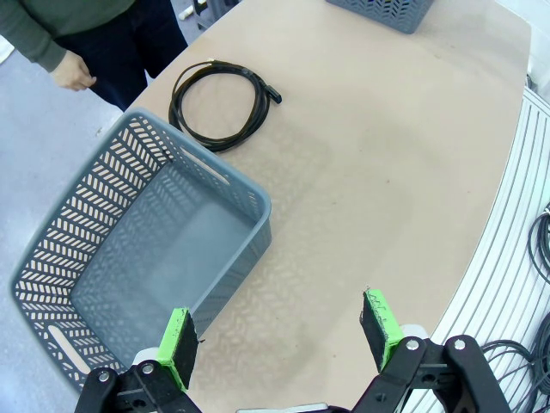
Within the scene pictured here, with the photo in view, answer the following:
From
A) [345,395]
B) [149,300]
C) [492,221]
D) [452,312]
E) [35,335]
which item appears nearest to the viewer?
[35,335]

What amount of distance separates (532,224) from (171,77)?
782mm

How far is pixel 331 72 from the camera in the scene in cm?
47.5

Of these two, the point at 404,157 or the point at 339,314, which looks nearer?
the point at 339,314

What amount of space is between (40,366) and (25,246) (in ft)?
2.22

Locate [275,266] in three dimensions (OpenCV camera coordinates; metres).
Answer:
(0.001, 0.071, 0.395)

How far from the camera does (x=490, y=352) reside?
44.2cm

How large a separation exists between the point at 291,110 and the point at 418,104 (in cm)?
20.8

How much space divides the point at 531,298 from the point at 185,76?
0.81m

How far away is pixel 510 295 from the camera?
1.553ft

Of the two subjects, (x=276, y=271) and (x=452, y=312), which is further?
(x=452, y=312)

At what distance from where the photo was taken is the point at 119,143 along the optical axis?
1.153 feet

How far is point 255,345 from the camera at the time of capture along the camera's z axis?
369mm

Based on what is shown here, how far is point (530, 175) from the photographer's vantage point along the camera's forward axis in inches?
21.02

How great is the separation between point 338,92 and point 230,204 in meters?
0.24

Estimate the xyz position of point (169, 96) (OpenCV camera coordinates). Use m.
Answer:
(-0.180, -0.196, 0.491)

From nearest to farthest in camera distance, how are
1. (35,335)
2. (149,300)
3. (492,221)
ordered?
(35,335), (149,300), (492,221)

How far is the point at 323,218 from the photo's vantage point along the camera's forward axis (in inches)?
16.05

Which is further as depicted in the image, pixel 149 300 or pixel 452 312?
pixel 452 312

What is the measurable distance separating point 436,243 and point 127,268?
1.428 ft

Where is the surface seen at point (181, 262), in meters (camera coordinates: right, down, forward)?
(-0.126, 0.070, 0.406)

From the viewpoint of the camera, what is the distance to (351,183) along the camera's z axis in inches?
16.45

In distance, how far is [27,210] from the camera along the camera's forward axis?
140.3cm
